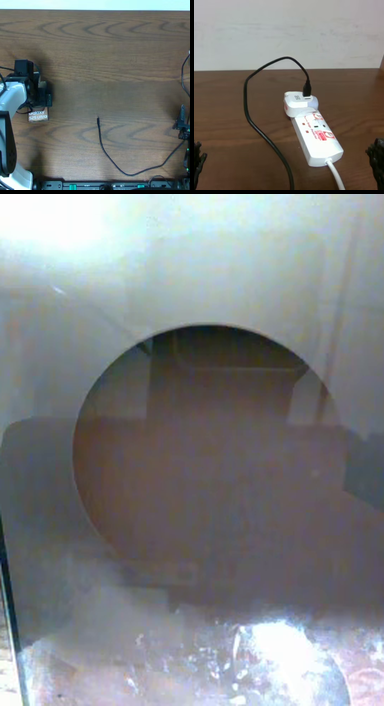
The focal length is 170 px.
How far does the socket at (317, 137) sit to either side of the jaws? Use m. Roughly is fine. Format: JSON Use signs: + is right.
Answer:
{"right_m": 0.06}
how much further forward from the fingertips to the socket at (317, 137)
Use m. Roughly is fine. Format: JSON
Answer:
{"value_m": 0.17}
